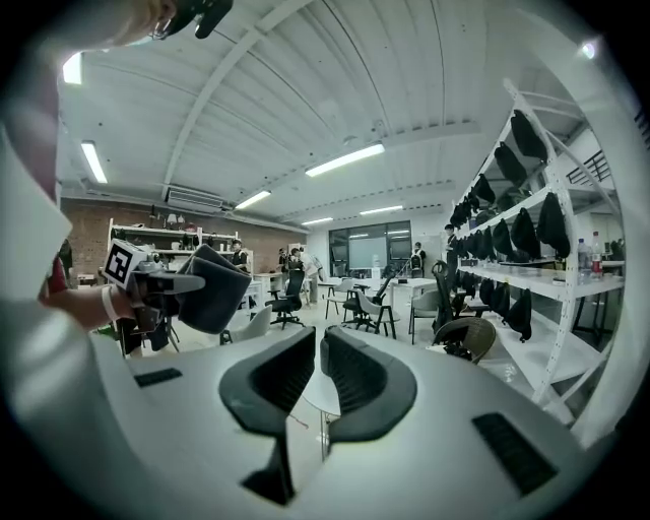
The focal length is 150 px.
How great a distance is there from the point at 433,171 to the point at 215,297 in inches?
149.90

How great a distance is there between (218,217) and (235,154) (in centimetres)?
248.9

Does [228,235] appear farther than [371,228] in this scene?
No

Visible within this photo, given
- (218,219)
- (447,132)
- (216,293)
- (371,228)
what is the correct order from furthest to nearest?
(371,228) > (218,219) > (447,132) > (216,293)

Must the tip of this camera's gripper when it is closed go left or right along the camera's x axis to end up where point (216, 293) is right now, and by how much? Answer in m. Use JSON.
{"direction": "left", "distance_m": 0.197}

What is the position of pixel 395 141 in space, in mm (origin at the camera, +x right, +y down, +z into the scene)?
(986, -1556, 1750)

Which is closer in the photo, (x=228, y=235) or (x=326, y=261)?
(x=228, y=235)

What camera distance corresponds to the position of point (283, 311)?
7.872 feet

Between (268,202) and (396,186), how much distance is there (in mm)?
3515

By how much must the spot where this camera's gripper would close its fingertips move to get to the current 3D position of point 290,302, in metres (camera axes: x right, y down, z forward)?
(-0.571, 0.782, 2.388)

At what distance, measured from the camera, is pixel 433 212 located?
14.163 ft

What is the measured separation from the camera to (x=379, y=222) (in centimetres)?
490.1

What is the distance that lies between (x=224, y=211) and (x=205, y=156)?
2.11m

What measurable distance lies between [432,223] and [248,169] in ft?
17.42

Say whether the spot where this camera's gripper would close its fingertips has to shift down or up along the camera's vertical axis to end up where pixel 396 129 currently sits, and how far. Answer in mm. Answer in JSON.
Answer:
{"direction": "up", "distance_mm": 1756}

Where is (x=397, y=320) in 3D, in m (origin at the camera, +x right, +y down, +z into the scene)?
(0.895, 0.832, 1.694)

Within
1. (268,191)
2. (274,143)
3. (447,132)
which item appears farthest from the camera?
(268,191)

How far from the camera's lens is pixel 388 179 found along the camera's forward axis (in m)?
3.08

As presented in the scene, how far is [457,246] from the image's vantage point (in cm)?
168.0

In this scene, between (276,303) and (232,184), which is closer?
(276,303)

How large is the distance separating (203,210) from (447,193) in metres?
6.59

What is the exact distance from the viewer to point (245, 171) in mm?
2547

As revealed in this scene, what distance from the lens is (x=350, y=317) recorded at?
289.2 centimetres

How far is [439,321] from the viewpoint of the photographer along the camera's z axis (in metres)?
1.28

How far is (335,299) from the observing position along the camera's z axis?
111.34 inches

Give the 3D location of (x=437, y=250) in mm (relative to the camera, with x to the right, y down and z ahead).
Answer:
(3575, -84, 4244)

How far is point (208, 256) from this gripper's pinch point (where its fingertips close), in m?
0.26
